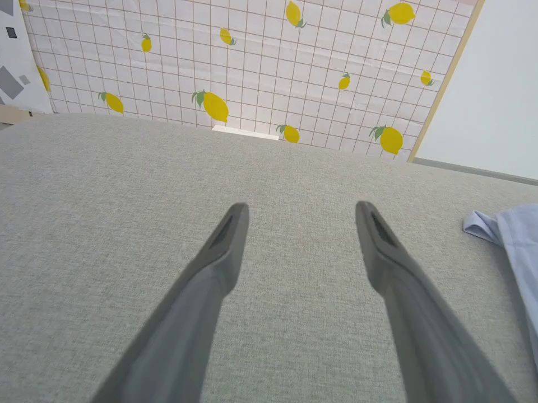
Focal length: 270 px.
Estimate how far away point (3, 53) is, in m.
0.781
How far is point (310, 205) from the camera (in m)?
0.270
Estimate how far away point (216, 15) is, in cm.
71.3
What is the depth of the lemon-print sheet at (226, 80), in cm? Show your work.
Real size ≈ 119.7 cm
Edge pixels: (47, 80), (442, 80)
Size in pixels = 442 − 47 = 395 px
Depth = focal length × real size ÷ size in pixels = 270 × 119.7 ÷ 395 = 81.8 cm
